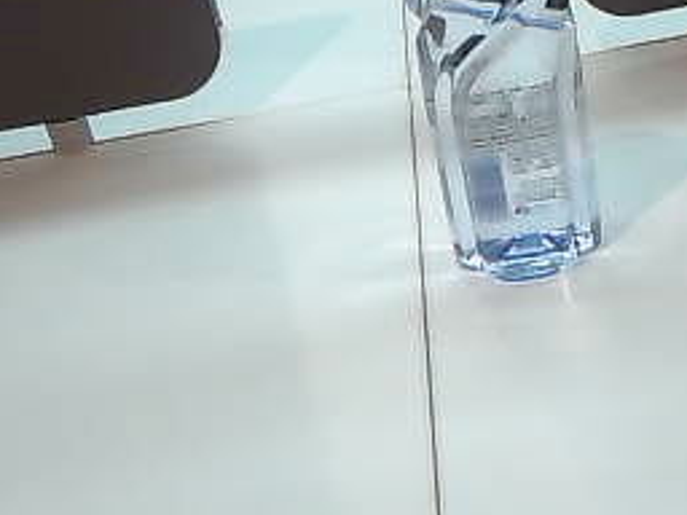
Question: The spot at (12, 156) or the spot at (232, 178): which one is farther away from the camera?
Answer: The spot at (12, 156).

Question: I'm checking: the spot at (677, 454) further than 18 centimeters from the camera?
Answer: Yes.

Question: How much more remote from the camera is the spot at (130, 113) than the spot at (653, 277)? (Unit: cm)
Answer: 29.8 centimeters.

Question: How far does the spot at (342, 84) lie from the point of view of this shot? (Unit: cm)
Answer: 74.0 centimeters.

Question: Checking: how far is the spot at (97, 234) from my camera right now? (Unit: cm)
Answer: 61.0 centimeters.

